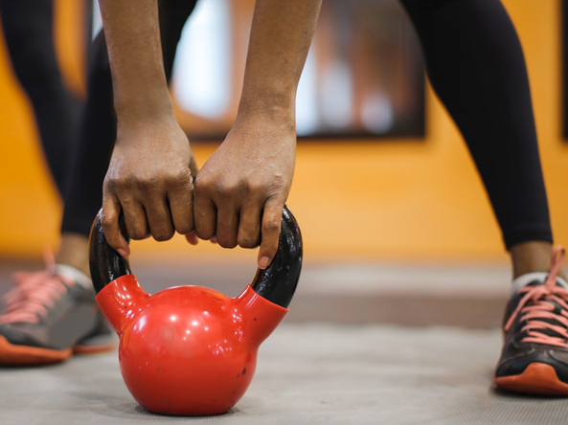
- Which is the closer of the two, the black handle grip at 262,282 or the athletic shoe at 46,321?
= black handle grip
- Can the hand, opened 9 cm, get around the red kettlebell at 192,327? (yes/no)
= no
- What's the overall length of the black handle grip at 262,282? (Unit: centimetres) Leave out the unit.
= 18.9
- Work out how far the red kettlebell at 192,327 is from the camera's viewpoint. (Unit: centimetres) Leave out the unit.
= 86.5
